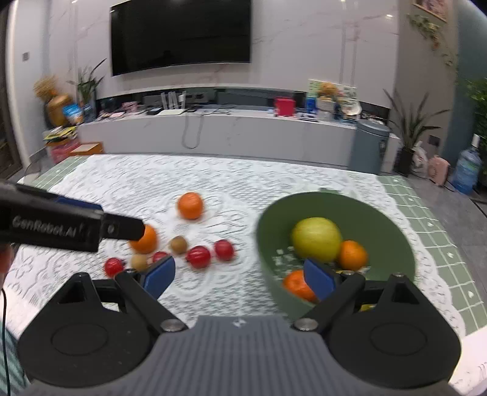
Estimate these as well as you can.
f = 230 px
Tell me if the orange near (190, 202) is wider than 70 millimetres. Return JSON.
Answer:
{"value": false}
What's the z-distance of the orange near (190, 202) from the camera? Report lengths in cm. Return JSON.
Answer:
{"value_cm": 37.1}
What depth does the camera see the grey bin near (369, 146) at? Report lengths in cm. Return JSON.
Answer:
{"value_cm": 126.5}
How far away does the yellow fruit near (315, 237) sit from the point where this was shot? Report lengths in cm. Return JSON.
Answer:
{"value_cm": 27.6}
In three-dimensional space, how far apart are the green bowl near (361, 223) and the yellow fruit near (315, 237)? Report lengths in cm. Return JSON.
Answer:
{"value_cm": 8.2}
